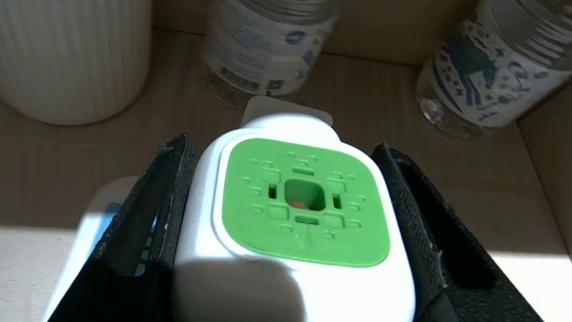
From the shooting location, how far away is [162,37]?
11.08 inches

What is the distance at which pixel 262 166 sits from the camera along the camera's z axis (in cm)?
9.4

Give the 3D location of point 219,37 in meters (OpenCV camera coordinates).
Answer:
(-0.037, -0.068, 0.227)

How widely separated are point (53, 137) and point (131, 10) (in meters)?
0.09

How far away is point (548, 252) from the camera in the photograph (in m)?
0.29

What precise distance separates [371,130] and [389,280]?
228 millimetres

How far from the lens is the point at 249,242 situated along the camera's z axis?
7.9 cm

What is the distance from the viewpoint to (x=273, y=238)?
81 millimetres

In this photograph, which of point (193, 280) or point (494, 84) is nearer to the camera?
point (193, 280)

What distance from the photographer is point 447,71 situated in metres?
0.29

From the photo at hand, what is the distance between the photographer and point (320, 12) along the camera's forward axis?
8.00 inches

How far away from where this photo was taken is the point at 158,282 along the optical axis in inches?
3.06

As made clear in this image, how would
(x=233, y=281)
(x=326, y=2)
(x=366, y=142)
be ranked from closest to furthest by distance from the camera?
1. (x=233, y=281)
2. (x=326, y=2)
3. (x=366, y=142)

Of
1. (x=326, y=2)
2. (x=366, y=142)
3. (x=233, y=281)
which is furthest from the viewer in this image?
(x=366, y=142)

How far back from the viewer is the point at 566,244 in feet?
0.96

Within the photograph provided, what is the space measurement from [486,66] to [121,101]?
21.9cm

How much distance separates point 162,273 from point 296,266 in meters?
0.03

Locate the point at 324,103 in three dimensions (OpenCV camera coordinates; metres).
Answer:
(0.026, -0.041, 0.302)

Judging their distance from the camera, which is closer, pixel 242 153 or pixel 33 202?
pixel 242 153

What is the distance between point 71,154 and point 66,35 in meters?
0.07

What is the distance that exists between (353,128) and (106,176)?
0.17 meters

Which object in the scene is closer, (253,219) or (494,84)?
(253,219)

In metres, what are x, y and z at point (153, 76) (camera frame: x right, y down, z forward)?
(-0.087, -0.055, 0.265)
